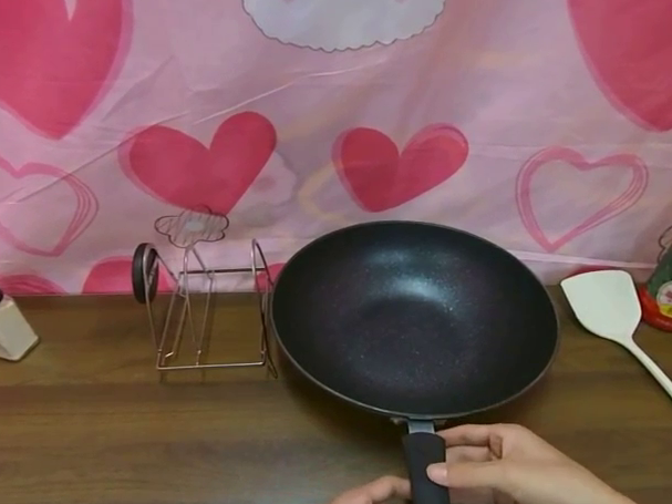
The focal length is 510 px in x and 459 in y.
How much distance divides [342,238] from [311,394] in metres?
0.241

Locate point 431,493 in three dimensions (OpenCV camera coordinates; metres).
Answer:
(0.073, 0.204, 0.382)

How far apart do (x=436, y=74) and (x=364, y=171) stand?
14.4 cm

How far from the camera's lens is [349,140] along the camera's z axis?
570mm

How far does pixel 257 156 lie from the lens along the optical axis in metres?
0.564

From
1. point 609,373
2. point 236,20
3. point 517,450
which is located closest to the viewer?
point 517,450

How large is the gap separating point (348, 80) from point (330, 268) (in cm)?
27.9

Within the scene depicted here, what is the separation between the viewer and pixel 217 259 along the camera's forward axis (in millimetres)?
676

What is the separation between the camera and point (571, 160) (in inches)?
23.33

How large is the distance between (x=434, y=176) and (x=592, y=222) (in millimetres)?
213

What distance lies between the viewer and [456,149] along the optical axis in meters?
0.595

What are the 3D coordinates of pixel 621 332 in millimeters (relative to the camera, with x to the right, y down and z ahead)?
(344, 108, 621)

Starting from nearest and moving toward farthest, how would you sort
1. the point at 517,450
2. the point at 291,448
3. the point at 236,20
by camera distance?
the point at 517,450 → the point at 236,20 → the point at 291,448

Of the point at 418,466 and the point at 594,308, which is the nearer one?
the point at 418,466

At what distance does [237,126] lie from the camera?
0.523 metres

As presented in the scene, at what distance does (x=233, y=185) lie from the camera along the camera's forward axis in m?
0.591

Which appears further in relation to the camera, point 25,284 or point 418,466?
point 25,284

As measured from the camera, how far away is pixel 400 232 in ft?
2.295

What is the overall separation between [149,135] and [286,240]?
0.233m

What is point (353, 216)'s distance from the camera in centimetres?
66.6

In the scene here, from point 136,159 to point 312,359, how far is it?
0.314 m

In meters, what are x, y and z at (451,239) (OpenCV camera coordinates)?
(0.150, -0.017, 0.672)

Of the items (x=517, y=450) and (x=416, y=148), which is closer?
(x=517, y=450)
